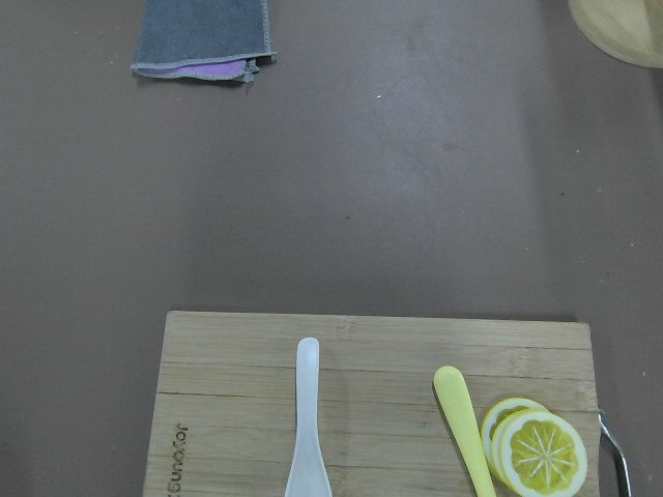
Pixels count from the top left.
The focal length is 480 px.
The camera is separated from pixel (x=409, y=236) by 408 millimeters.
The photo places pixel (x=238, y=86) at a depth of 458 millimeters.
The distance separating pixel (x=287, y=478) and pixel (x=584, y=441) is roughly 214 millimeters.
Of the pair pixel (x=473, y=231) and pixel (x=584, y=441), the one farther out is pixel (x=473, y=231).
